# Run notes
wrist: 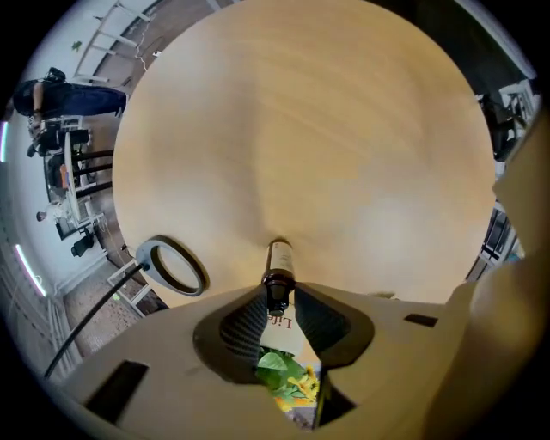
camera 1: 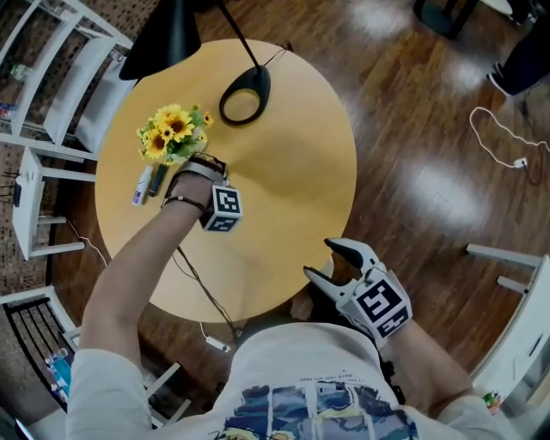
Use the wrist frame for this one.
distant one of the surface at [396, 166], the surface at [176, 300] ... The surface at [176, 300].
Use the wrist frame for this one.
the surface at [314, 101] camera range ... 114 mm.
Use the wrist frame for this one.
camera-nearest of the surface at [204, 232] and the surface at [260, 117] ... The surface at [260, 117].
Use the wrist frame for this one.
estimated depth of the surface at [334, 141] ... 136 mm.
